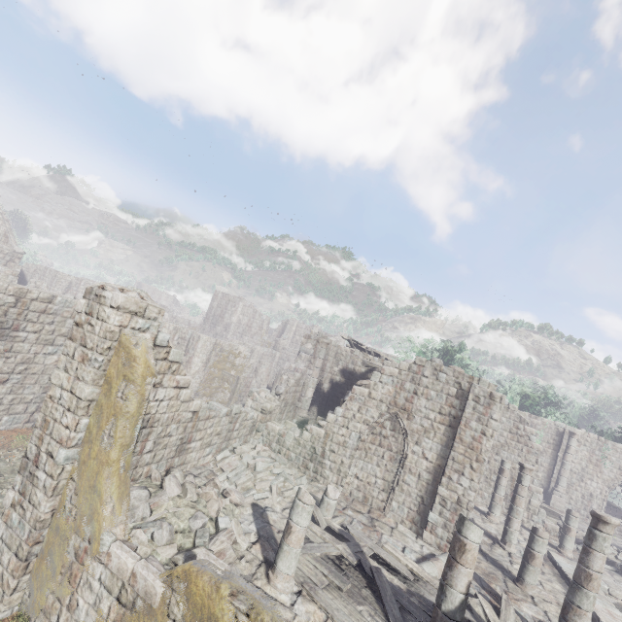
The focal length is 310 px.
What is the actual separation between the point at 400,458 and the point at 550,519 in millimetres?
13903

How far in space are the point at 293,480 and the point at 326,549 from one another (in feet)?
12.9

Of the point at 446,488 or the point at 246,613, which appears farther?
the point at 446,488

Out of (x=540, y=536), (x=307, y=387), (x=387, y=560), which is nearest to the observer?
(x=387, y=560)

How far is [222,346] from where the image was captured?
26.1m

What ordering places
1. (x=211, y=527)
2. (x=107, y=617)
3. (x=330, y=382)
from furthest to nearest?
(x=330, y=382) > (x=211, y=527) > (x=107, y=617)

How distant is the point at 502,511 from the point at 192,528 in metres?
20.6

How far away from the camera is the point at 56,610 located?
646cm

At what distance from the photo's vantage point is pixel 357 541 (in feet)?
33.7

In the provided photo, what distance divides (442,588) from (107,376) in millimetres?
8837

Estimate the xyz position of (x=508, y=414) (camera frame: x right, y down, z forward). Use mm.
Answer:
(13355, 6989, 21000)

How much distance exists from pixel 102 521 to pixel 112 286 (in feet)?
17.1

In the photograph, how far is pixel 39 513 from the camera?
269 inches

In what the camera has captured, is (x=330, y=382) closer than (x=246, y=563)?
No

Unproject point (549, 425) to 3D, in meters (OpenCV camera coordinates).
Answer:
(21.29, 10.19, 27.75)

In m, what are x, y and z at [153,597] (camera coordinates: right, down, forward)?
(-2.88, 5.23, 5.68)

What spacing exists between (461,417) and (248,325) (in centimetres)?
3801

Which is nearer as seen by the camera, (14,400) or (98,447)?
(98,447)

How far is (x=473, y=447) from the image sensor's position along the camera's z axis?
1254 cm

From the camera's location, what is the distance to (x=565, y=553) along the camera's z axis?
16188 millimetres

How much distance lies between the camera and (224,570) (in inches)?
232

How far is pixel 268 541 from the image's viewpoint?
9227 mm

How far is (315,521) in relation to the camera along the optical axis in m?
11.1
